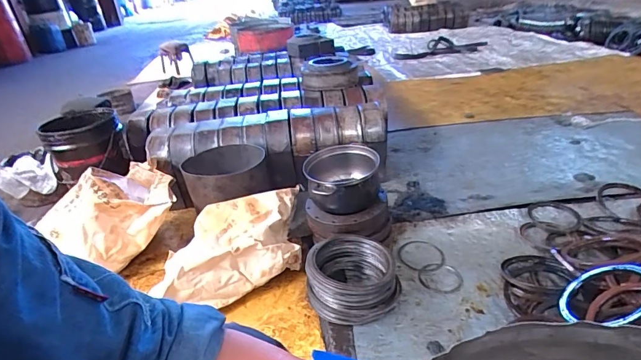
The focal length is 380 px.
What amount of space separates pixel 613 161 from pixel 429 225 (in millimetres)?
1109

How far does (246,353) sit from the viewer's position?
34.8 centimetres

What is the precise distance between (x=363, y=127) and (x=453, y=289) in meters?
0.784

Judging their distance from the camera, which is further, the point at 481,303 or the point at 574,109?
the point at 574,109

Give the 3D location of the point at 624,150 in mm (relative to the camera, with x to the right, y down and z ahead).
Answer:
(1434, -137, 1792)

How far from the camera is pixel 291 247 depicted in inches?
44.12

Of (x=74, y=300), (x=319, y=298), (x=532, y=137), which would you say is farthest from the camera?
(x=532, y=137)

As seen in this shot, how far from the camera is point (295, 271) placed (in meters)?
1.130

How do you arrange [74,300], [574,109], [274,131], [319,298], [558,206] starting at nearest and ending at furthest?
1. [74,300]
2. [319,298]
3. [558,206]
4. [274,131]
5. [574,109]

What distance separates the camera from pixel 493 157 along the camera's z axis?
1.708 metres

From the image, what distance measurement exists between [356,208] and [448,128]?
130.8 cm

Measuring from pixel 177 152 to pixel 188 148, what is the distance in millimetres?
48

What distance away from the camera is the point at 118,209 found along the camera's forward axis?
4.124ft

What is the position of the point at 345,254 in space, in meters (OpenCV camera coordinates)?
(0.069, 0.209, 1.073)

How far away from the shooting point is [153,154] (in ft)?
5.218

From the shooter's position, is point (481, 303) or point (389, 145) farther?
point (389, 145)

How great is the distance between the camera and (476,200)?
1427mm

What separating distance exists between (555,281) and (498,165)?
2.389 feet

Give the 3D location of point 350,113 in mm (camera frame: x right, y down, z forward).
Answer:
(130, -283, 1644)

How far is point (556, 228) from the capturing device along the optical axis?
1192mm

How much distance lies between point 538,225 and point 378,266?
0.571 metres

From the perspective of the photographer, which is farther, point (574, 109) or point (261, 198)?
point (574, 109)

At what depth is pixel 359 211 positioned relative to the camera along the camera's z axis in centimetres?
108.9
